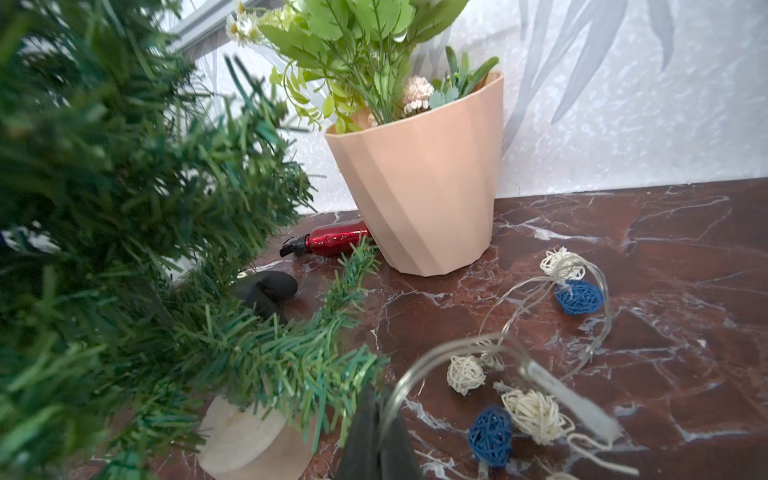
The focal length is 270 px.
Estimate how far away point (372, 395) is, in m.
0.086
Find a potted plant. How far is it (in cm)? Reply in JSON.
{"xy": [417, 154], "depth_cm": 24.0}
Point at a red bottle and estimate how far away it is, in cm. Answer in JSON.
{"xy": [329, 241], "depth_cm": 43.2}
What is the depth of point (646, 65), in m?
0.331
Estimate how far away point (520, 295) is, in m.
0.279
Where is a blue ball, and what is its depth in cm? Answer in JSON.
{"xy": [492, 429], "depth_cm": 17.4}
